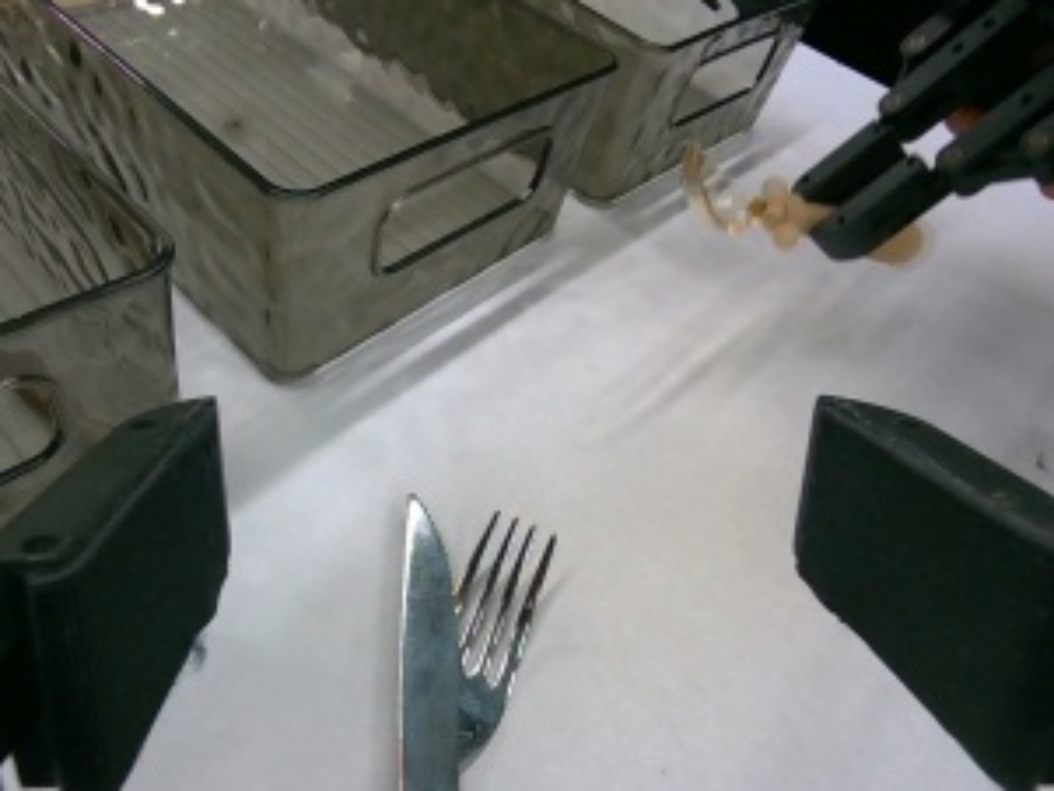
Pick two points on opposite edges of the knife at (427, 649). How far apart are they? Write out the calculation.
Real span ≈ 1.4 cm
Edges: (400, 649), (456, 649)
Span in the image = 456 − 400 = 56 px
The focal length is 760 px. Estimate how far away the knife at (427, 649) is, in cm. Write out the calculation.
Distance = focal length × real span ÷ span in the image = 760 × 1.4 ÷ 56 = 19.0 cm
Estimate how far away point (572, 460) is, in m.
0.251
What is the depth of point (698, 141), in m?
0.376
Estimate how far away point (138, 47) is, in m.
0.361
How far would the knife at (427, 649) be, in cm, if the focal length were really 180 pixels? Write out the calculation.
Distance = focal length × real span ÷ span in the image = 180 × 1.4 ÷ 56 = 4.5 cm
